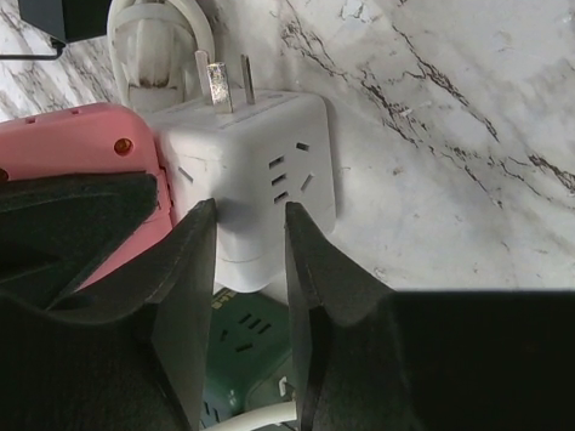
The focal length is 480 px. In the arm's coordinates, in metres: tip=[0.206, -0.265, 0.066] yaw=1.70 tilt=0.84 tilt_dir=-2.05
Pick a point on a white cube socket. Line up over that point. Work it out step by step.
White cube socket: pixel (258, 153)
Going straight down, the gripper lands at: (257, 210)
Gap right in the image ≈ -0.002 m
Gap up in the image ≈ 0.018 m
Image right, in the arm's axes = (cos(yaw), sin(yaw)) = (cos(1.70), sin(1.70)) = (-0.129, 0.992)
Image up, in the arm's axes = (-sin(yaw), cos(yaw)) = (-0.992, -0.129)
Move = gap right · image right + gap up · image up = -0.002 · (-0.129, 0.992) + 0.018 · (-0.992, -0.129) = (-0.018, -0.004) m
New position = tip + move = (0.206, -0.265) + (-0.018, -0.004) = (0.188, -0.269) m
Distance to move = √((-0.018)² + (-0.004)²) = 0.018 m
Lined up before moving (within 0.02 m)? 0.018 < 0.02, so yes
